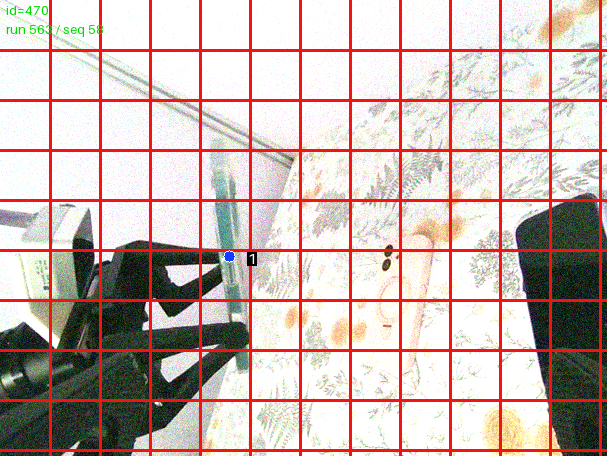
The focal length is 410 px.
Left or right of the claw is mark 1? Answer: left
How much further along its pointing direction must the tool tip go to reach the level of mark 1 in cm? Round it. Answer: 13 cm
